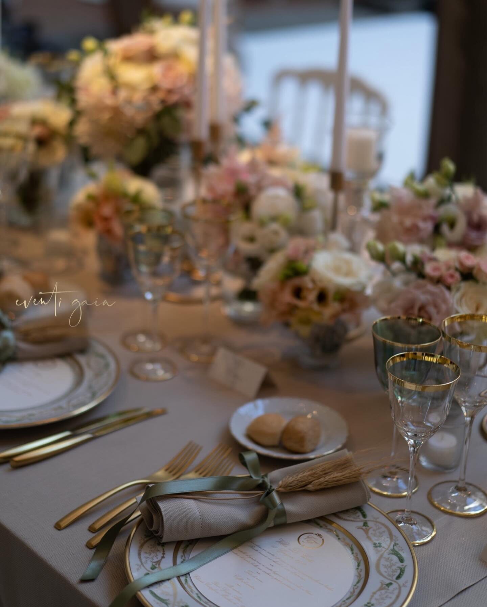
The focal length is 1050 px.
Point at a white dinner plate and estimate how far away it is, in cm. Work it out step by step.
Position in the image: (289, 411)
Endpoints: (231, 420), (347, 431)
Size in pixels = √((347 - 231)² + (431 - 420)²) = 117 px
Physical size ≈ 13.3 cm
Distance from the camera = focal length × physical size / size in pixels = 1050 × 13.3 / 117 = 119.4 cm
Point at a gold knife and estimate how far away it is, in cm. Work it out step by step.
Position in the image: (79, 439)
Endpoints: (10, 465), (164, 409)
Size in pixels = √((164 - 10)² + (465 - 409)²) = 164 px
Physical size ≈ 17.9 cm
Distance from the camera = focal length × physical size / size in pixels = 1050 × 17.9 / 164 = 114.6 cm
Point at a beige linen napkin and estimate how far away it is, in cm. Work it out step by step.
Position in the image: (244, 507)
Endpoints: (145, 522), (366, 487)
Size in pixels = √((366 - 145)² + (522 - 487)²) = 224 px
Physical size ≈ 21.2 cm
Distance from the camera = focal length × physical size / size in pixels = 1050 × 21.2 / 224 = 99.4 cm
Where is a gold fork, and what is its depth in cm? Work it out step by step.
Position in the image: (202, 470)
Endpoints: (86, 542), (231, 451)
Size in pixels = √((231 - 86)² + (542 - 451)²) = 171 px
Physical size ≈ 18.2 cm
Distance from the camera = focal length × physical size / size in pixels = 1050 × 18.2 / 171 = 111.8 cm
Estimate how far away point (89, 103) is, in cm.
170.4
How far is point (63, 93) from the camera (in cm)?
180.5
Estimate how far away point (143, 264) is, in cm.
126.8
